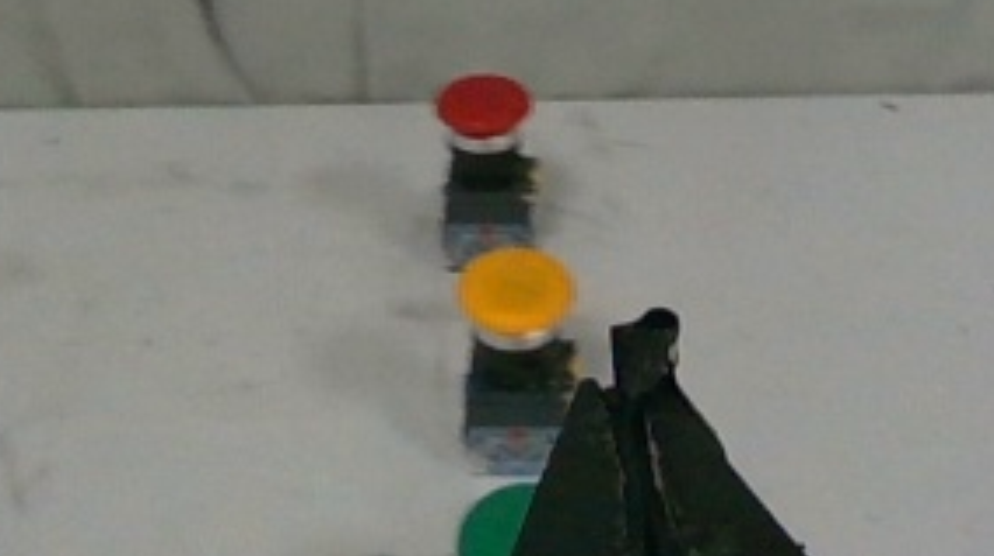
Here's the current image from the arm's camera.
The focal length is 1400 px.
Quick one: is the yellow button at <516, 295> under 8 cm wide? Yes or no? Yes.
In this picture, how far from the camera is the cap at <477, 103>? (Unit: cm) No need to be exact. Roughly 54 cm.
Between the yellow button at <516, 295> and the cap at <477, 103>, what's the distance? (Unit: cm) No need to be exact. Around 11 cm.
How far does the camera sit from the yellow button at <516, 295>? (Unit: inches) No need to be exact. Its depth is about 18 in.
